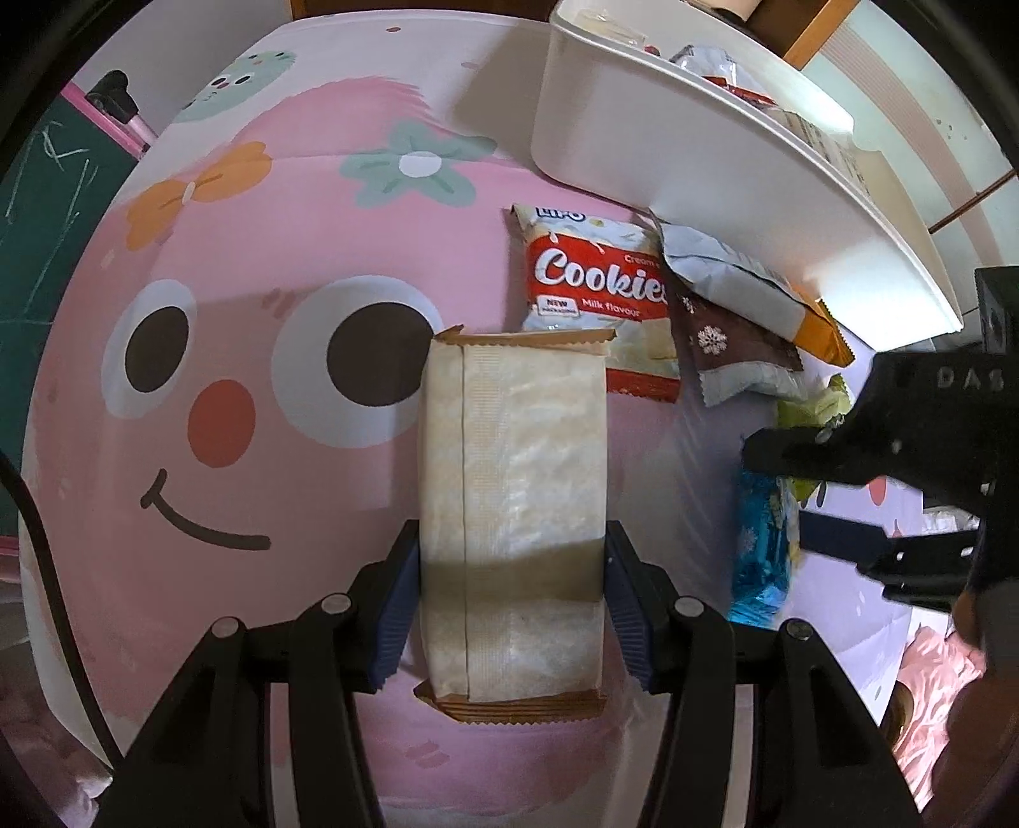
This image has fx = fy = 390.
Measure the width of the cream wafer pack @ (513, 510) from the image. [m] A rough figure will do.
0.05
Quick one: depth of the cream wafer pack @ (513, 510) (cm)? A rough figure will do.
11
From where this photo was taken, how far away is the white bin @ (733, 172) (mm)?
120
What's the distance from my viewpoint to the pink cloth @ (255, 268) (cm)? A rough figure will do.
13
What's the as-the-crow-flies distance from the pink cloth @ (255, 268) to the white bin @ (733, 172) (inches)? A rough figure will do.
8
